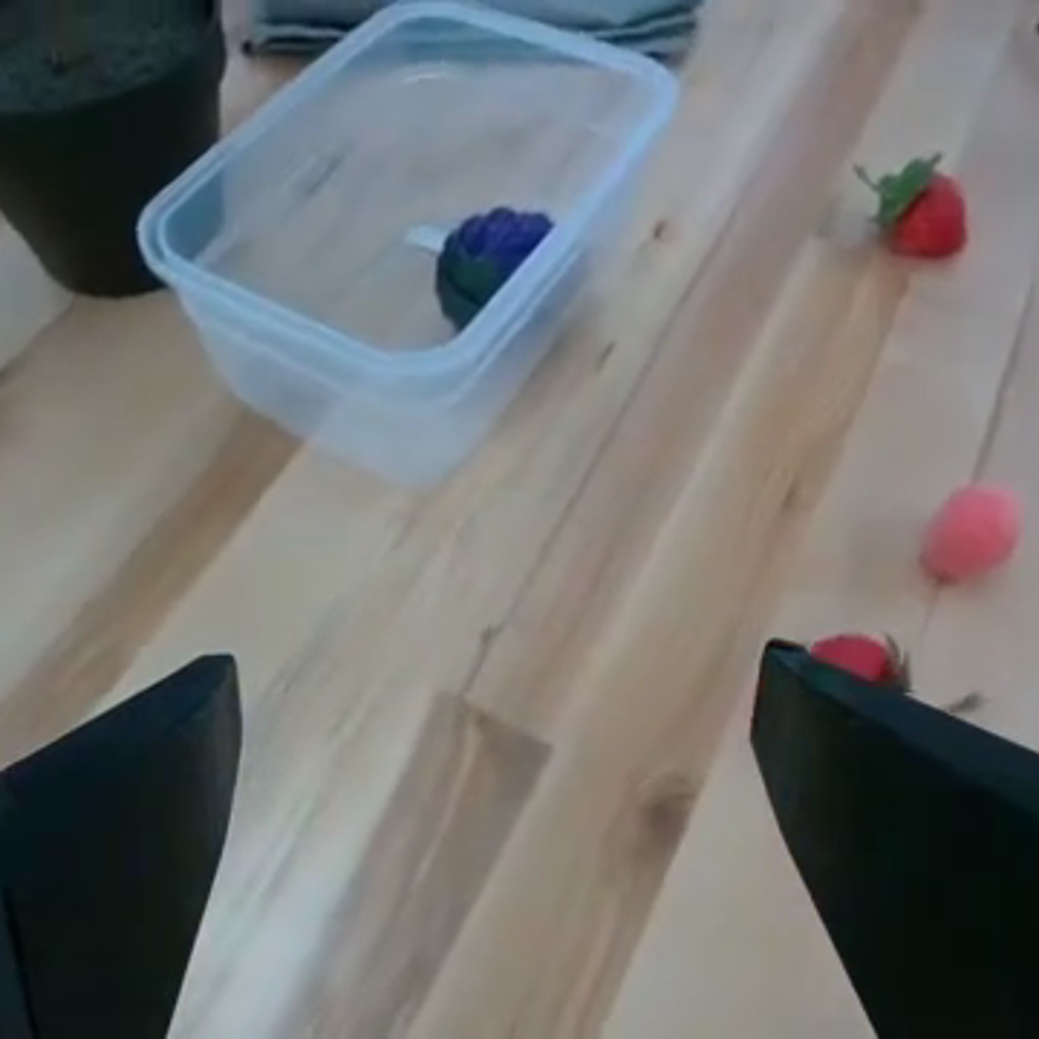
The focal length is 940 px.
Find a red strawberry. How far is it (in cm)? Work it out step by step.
Location: (919, 191)
Edge pixels: (908, 166), (922, 254)
Apparent size = sqrt((922 - 908)**2 + (254 - 166)**2) = 89 px
True size ~ 3.7 cm
Distance = focal length * true size / apparent size = 940 * 3.7 / 89 = 39.1 cm
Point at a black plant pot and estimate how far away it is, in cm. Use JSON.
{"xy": [70, 163], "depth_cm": 32.5}
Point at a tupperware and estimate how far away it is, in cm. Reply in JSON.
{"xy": [457, 73], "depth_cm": 37.1}
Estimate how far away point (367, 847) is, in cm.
27.0
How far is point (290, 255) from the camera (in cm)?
40.5
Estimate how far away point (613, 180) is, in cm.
29.9
